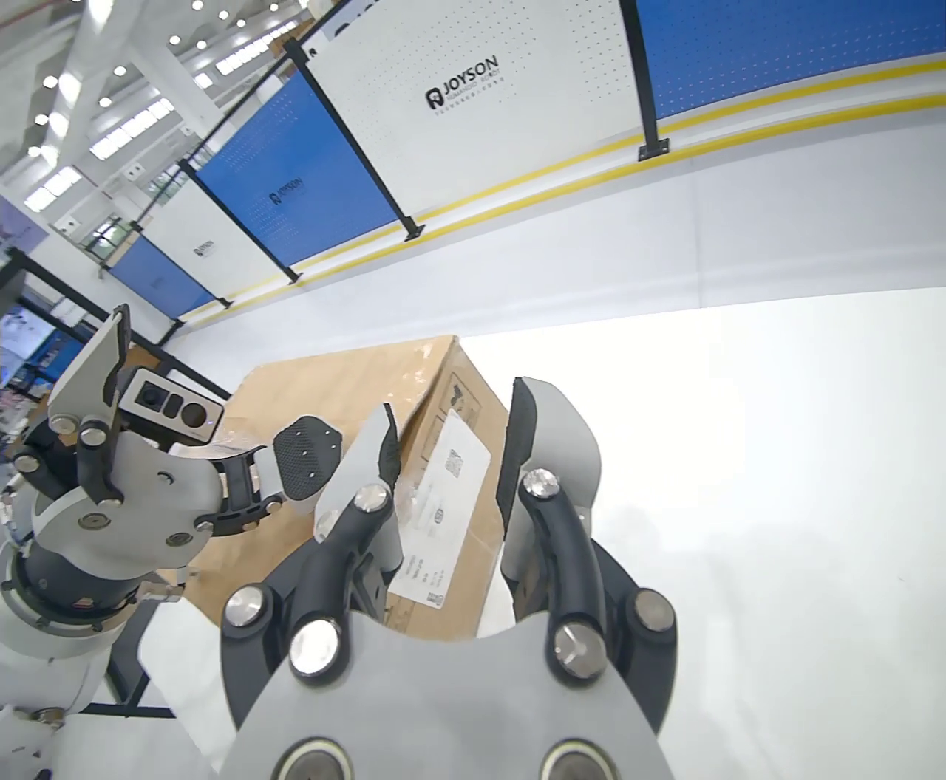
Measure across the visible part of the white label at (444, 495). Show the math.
Physical span ≈ 12.4 cm
Endpoints: (411, 599), (467, 426)
Span in pixels = √((467 − 411)² + (599 − 426)²) = 182 px
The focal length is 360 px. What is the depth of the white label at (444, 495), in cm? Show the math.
Depth = focal length × physical span ÷ span in pixels = 360 × 12.4 ÷ 182 = 24.5 cm
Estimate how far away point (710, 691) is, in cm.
21.2
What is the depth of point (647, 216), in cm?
142.2
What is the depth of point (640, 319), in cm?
39.5
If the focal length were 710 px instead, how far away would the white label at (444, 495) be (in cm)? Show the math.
Depth = focal length × physical span ÷ span in pixels = 710 × 12.4 ÷ 182 = 48.4 cm
